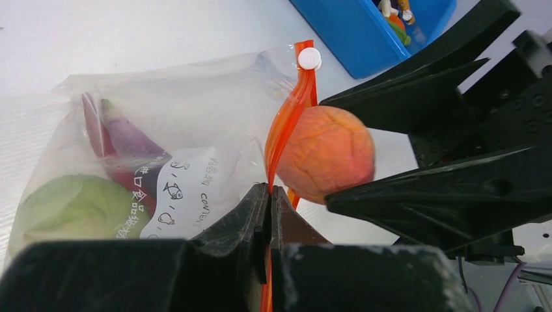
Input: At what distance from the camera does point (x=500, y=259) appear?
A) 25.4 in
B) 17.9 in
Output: B) 17.9 in
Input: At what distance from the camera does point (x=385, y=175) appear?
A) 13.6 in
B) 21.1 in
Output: B) 21.1 in
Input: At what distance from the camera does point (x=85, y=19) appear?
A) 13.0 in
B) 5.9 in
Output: A) 13.0 in
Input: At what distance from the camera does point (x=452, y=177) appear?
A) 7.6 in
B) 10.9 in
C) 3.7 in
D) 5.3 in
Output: D) 5.3 in
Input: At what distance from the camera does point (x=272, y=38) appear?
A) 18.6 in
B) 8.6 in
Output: A) 18.6 in
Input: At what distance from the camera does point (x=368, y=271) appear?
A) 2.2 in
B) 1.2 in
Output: B) 1.2 in
